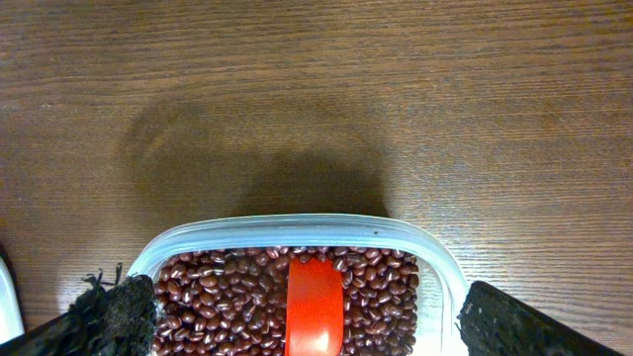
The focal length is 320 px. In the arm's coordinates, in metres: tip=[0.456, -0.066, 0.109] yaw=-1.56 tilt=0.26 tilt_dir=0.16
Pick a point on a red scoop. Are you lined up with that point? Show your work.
Red scoop: pixel (315, 290)
Spot straight below the gripper: (317, 240)
Offset right in the picture: about -0.002 m
Offset up in the picture: about -0.033 m
Picture right, in the arm's axes = (cos(yaw), sin(yaw)) = (cos(-1.56), sin(-1.56)) = (0.011, -1.000)
Picture up, in the arm's axes = (-sin(yaw), cos(yaw)) = (1.000, 0.011)
Move = offset right * picture right + offset up * picture up = -0.002 * (0.011, -1.000) + (-0.033) * (1.000, 0.011) = (-0.033, 0.002) m
New position = tip + move = (0.456, -0.066) + (-0.033, 0.002) = (0.423, -0.064) m
Distance to move = sqrt((-0.033)^2 + 0.002^2) = 0.033 m
Lined up (within 0.02 m)? 0.033 >= 0.02, so no
